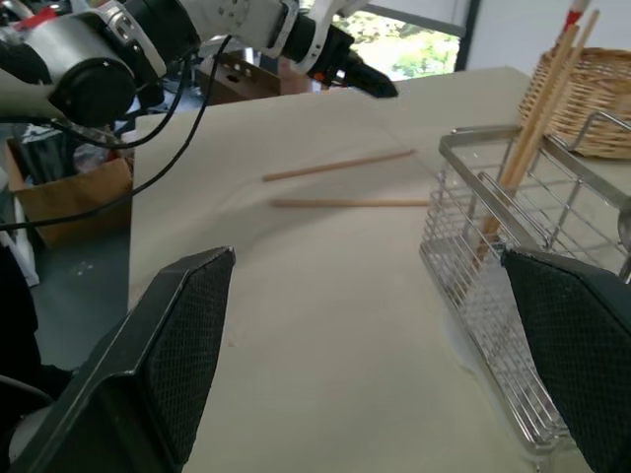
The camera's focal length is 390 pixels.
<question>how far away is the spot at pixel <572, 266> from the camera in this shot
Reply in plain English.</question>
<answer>78 millimeters from the camera.</answer>
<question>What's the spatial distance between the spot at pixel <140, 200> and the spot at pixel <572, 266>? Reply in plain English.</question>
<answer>Somewhere around 479 millimeters.</answer>
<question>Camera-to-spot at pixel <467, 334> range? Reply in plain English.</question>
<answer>Around 324 millimeters.</answer>
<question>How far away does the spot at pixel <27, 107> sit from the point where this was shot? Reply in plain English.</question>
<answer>Roughly 277 millimeters.</answer>
